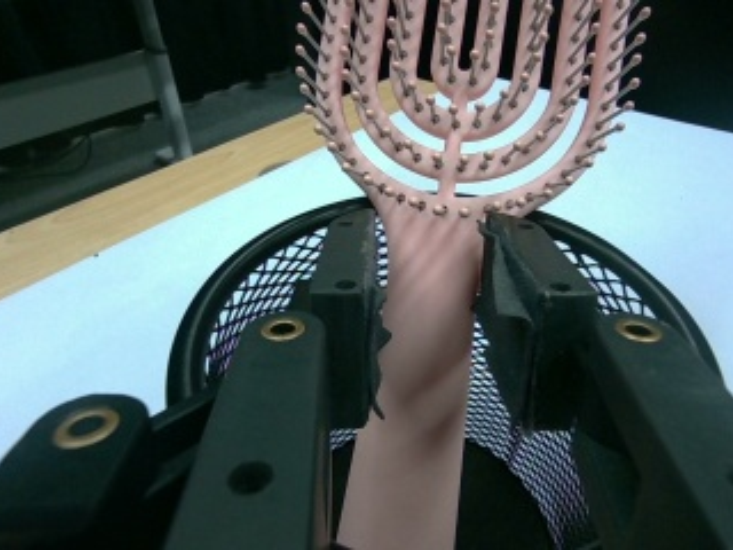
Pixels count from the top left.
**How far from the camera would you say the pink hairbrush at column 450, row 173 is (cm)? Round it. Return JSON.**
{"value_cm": 10}

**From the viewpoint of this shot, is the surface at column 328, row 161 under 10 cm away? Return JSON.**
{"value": false}

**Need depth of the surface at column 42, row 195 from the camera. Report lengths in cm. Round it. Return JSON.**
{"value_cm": 166}

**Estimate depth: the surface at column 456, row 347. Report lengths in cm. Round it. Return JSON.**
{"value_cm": 10}

